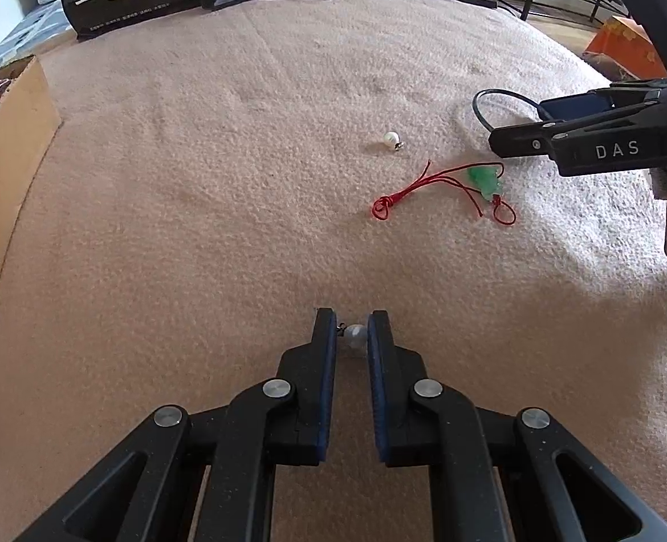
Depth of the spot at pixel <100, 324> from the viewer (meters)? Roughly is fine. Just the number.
0.13
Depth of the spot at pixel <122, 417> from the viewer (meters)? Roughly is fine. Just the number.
0.11
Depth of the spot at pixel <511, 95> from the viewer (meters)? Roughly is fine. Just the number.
0.23
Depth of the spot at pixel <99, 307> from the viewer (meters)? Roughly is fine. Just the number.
0.13
